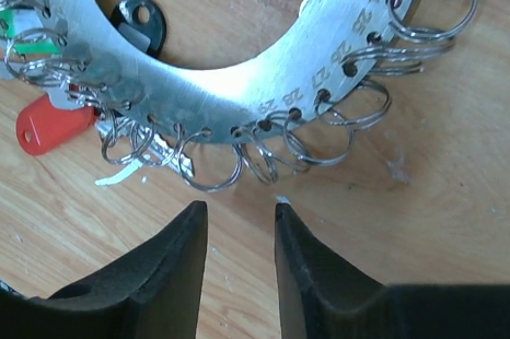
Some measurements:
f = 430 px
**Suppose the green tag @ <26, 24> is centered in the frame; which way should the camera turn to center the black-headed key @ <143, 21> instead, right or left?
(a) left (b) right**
(b) right

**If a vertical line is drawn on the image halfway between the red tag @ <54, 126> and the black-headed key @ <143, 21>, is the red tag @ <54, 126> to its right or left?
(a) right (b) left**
(b) left

